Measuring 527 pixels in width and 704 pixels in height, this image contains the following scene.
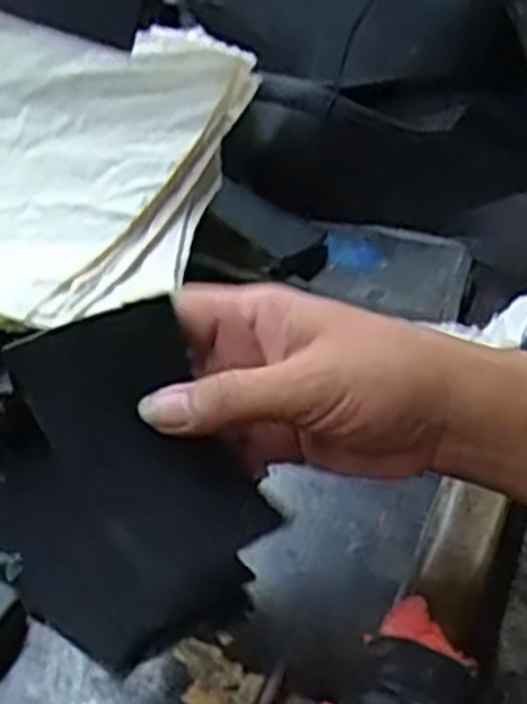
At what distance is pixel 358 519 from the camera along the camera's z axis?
0.44m

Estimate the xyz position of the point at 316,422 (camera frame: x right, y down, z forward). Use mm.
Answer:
(19, 25, 337)

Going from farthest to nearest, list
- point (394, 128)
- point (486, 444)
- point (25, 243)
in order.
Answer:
point (394, 128) > point (25, 243) > point (486, 444)

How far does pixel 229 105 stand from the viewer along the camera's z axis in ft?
1.57

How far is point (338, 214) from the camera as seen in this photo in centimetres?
60.7

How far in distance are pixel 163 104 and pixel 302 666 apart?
27.2 cm

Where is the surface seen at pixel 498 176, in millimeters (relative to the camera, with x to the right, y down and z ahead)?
(140, -103, 587)

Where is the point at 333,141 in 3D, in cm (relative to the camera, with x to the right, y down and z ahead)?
(4.2, -12.7, 59.4)

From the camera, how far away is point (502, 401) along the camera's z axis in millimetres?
342

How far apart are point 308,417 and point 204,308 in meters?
0.06

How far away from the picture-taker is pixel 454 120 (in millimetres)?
603

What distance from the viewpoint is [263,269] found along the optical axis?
1.699ft

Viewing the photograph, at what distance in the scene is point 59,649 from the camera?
37.8 centimetres

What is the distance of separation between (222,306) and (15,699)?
17.7 cm

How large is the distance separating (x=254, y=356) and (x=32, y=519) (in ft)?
0.45

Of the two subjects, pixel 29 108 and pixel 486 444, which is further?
pixel 29 108

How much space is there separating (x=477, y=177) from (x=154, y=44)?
0.729 ft

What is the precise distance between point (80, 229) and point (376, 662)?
0.24 metres

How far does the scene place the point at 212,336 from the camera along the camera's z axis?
36.4 cm

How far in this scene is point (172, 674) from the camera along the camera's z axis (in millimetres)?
371

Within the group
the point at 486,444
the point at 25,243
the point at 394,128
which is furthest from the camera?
the point at 394,128

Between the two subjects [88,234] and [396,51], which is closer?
[88,234]

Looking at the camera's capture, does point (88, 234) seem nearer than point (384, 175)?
Yes
